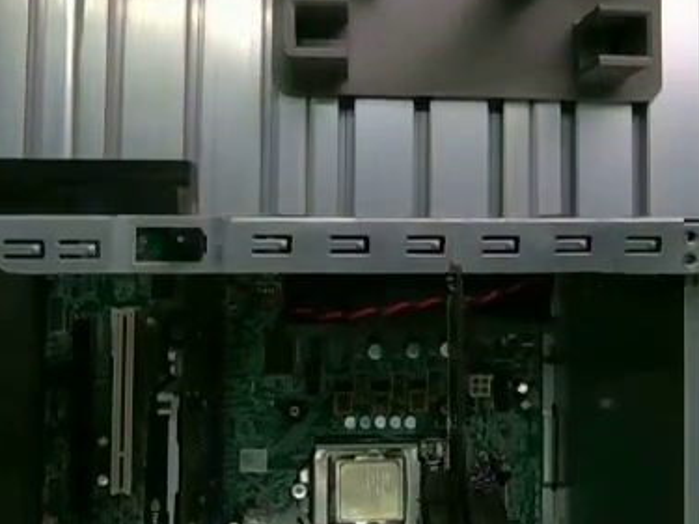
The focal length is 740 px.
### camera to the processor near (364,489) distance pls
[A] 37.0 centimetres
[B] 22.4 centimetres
[A]

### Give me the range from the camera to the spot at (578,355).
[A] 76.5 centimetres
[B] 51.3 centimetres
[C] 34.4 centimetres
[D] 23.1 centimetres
[C]

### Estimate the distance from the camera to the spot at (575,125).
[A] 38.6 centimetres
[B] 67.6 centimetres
[A]

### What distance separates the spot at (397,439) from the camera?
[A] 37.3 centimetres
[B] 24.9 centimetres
[A]

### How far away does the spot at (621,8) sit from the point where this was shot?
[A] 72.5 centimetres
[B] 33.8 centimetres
[B]

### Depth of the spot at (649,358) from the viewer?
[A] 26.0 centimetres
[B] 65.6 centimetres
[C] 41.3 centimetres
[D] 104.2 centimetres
[A]

